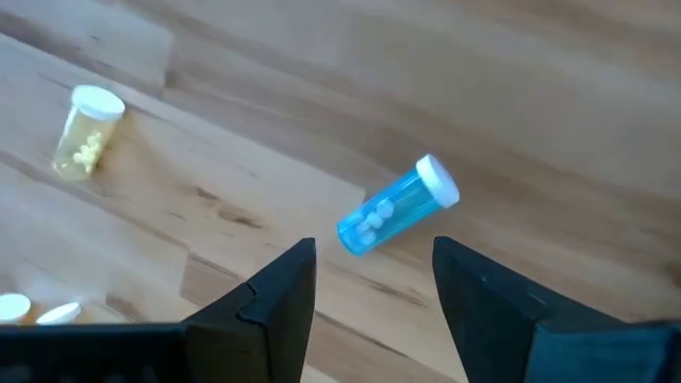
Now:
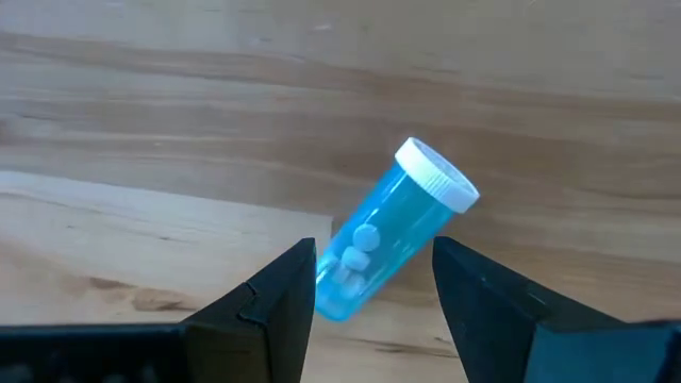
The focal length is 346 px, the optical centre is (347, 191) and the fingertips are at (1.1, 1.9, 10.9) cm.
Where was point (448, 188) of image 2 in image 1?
[442, 192]
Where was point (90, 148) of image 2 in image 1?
[224, 104]
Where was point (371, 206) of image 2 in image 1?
[392, 191]
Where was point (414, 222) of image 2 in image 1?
[417, 207]
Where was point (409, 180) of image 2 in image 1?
[419, 181]
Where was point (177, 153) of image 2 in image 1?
[275, 121]
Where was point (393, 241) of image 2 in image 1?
[400, 213]
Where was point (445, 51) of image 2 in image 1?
[460, 106]
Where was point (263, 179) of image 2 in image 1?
[325, 151]
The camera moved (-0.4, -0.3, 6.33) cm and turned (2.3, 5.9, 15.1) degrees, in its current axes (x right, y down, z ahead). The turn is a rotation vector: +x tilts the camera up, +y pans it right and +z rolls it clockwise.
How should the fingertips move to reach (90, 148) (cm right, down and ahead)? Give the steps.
Match in image 1: (224, 104)
Lens distortion: small
Without the rotation = (224, 104) rotated by (-2.3, -5.9, -15.1) degrees = (166, 156)
Disparity in x = 166 - 90 = 76 px
Pixels from centre = 166 - 347 = -181 px
Depth = (focal length · move right - pixels from centre · move ahead) / disparity = (346 · (-0.4) - (-181) · 6.33) / 76 = (-138.4 - (-1145.73)) / 76 = 1007.33 / 76 = 13.3 cm
Right of the camera = (x - centre x) · depth / focal length = (90 - 347) · 13.3 / 346 = -9.9 cm
Down from the camera = (y - centre y) · depth / focal length = (148 - 191) · 13.3 / 346 = -1.7 cm
From the fingertips = (right, down, depth) - fingertips = (-9.9, -1.7, 13.3) - (1.1, 1.9, 10.9) = (-11.0, -3.6, 2.4) cm
If I closed now, would that point be between the fingertips? no
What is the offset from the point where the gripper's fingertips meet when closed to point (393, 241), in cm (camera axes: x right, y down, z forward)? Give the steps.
Match in image 1: (400, 213)
Lens distortion: small
Without the rotation = (400, 213) rotated by (-2.3, -5.9, -15.1) degrees = (370, 217)
Disparity in y = 217 - 241 = -24 px
Pixels from centre = 217 - 191 = 26 px
Depth = (focal length · move down - pixels from centre · move ahead) / disparity = (346 · (-0.3) - 26 · 6.33) / (-24) = (-103.8 - 164.58) / (-24) = -268.38 / (-24) = 11.2 cm
Right of the camera = (x - centre x) · depth / focal length = (393 - 347) · 11.2 / 346 = 1.5 cm
Down from the camera = (y - centre y) · depth / focal length = (241 - 191) · 11.2 / 346 = 1.6 cm
From the fingertips = (right, down, depth) - fingertips = (1.5, 1.6, 11.2) - (1.1, 1.9, 10.9) = (0.4, -0.3, 0.3) cm
If I closed now, would that point be between the fingertips? yes
